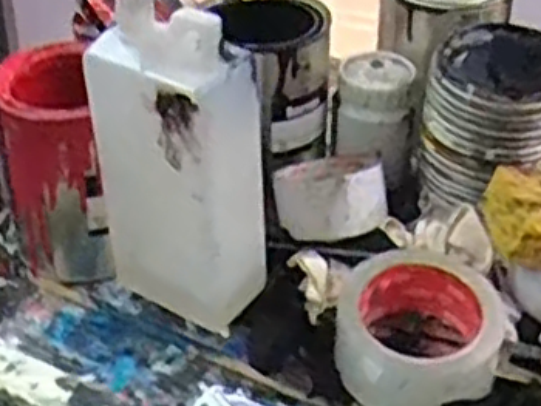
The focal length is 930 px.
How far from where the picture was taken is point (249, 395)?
24.08 inches

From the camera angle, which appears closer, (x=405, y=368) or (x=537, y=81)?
(x=405, y=368)

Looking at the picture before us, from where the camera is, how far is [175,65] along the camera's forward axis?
53.5 cm

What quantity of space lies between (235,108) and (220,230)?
8.6 centimetres

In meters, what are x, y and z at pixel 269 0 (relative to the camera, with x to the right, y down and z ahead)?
(-0.001, -0.167, 0.752)

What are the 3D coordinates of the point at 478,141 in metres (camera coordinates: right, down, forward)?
(0.149, -0.045, 0.666)

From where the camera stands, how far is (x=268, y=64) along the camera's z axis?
682mm

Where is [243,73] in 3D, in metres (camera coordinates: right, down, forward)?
(-0.016, -0.077, 0.546)

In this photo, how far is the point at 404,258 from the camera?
629 millimetres

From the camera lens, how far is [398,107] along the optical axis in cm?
72.1

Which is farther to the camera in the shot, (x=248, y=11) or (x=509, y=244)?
(x=248, y=11)

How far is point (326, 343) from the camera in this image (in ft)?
2.04

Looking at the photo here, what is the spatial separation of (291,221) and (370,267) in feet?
0.26

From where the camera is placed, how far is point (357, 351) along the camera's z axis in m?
0.57

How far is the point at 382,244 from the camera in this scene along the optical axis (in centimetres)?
65.8

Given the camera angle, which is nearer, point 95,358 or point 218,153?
point 218,153

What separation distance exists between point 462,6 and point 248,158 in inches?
10.13

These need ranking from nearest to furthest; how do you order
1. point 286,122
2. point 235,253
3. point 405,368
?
point 405,368
point 235,253
point 286,122

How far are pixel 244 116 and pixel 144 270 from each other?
0.493ft

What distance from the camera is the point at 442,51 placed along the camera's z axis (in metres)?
0.69

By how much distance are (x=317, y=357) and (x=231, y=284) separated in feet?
0.24

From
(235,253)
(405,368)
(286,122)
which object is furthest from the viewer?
(286,122)

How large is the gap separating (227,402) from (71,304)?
0.15 m
